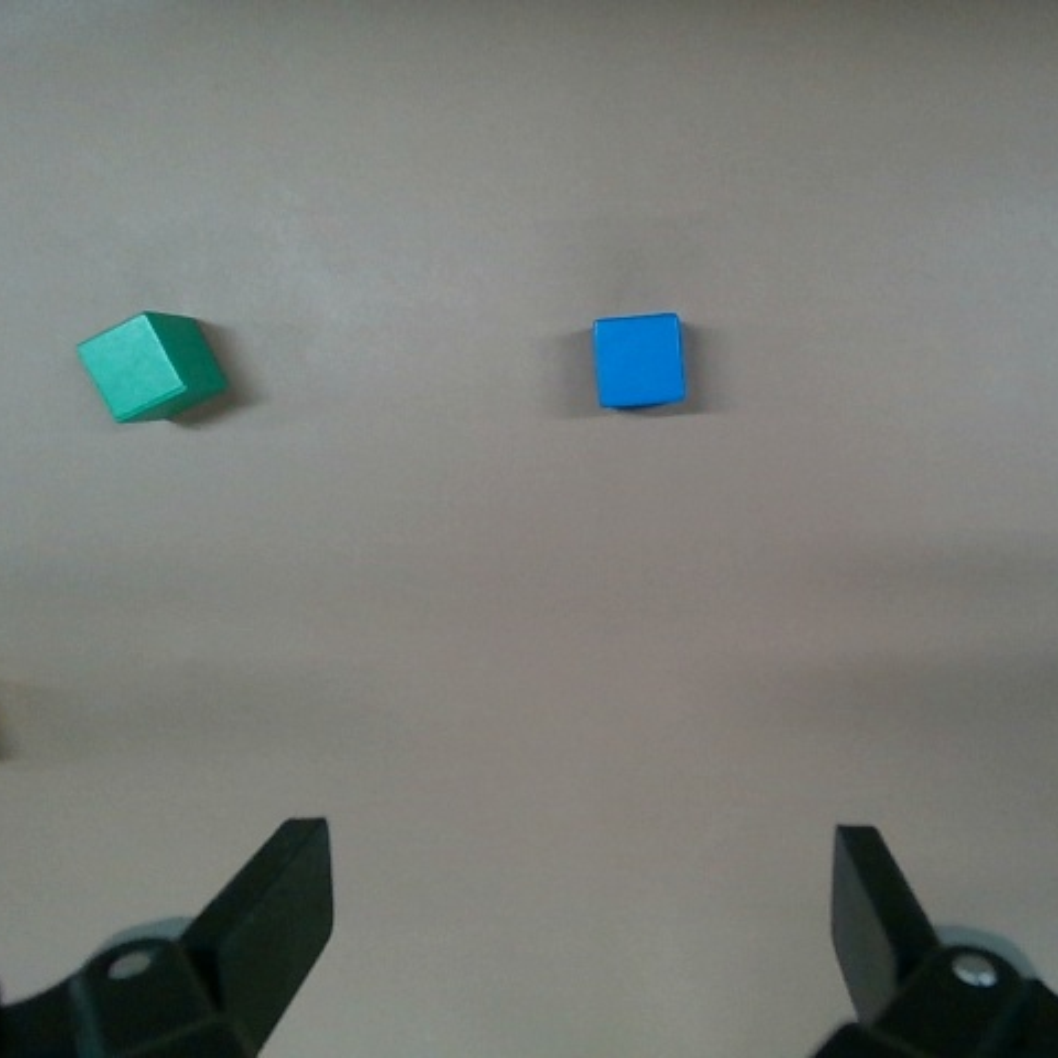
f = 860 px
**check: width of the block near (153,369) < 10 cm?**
Yep.

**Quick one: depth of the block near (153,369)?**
48.2 cm.

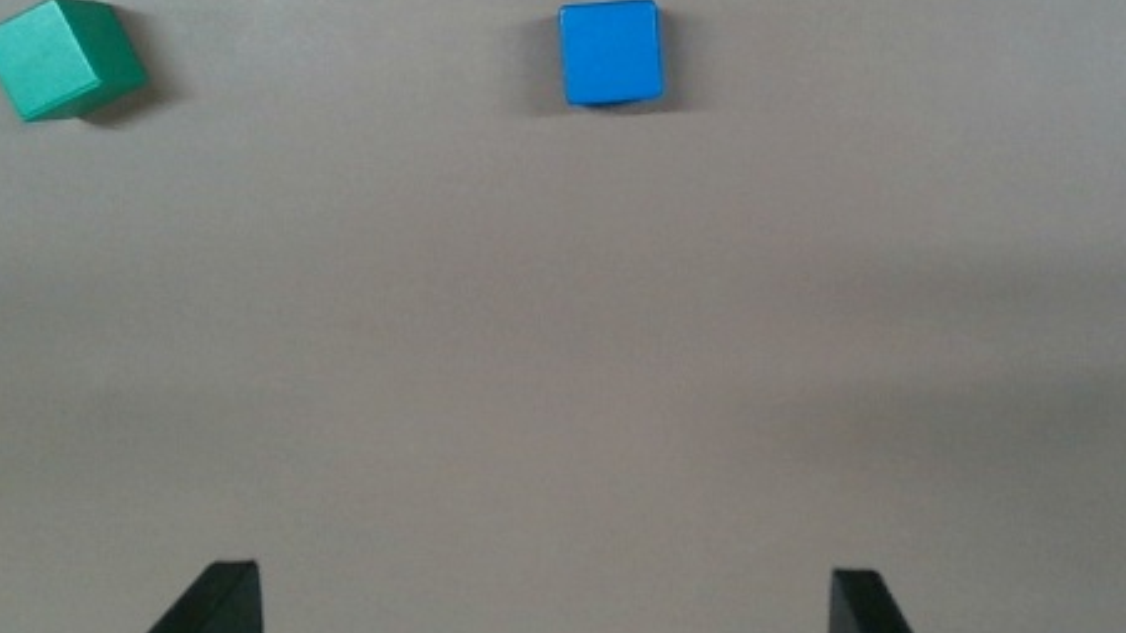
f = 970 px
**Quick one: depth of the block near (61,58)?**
48.3 cm.

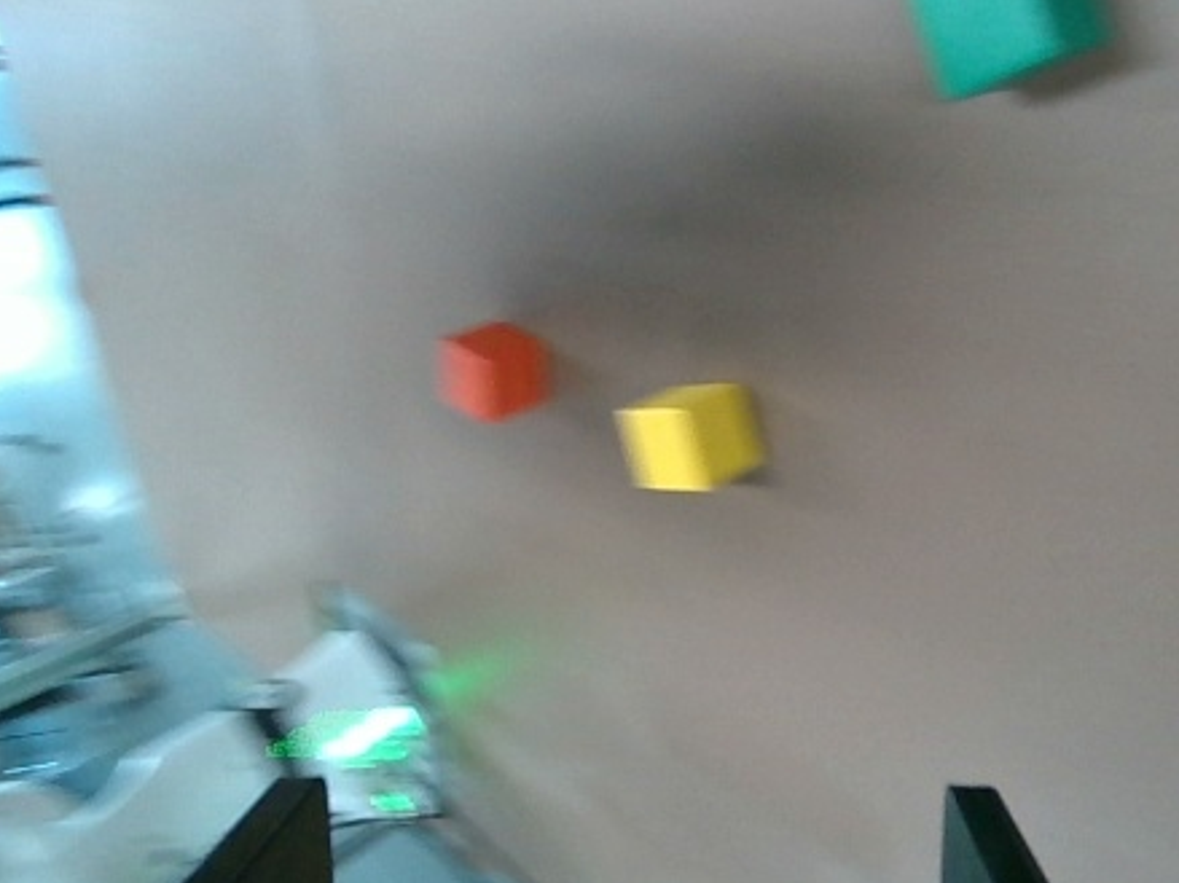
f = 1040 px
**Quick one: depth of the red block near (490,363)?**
69.3 cm.

